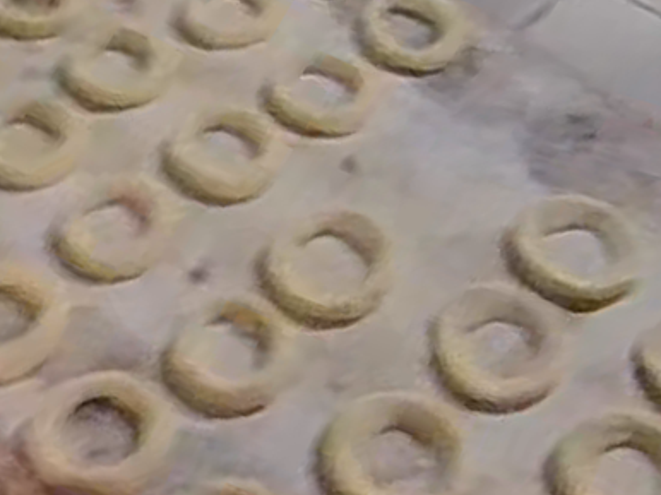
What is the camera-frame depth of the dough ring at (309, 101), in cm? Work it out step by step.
Edges: (261, 96), (370, 96)
True size parallel to the image plane: about 6.4 cm
Size in pixels = 370 - 261 = 109 px
Focal length: about 1260 px
Distance from the camera = focal length * true size / size in pixels = 1260 * 6.4 / 109 = 74.0 cm
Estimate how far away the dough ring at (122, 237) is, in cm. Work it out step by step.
Edges: (72, 273), (159, 186)
True size parallel to the image plane: about 6.5 cm
Size in pixels = sqrt((159 - 72)^2 + (273 - 186)^2) = 123 px
Distance from the camera = focal length * true size / size in pixels = 1260 * 6.5 / 123 = 66.6 cm
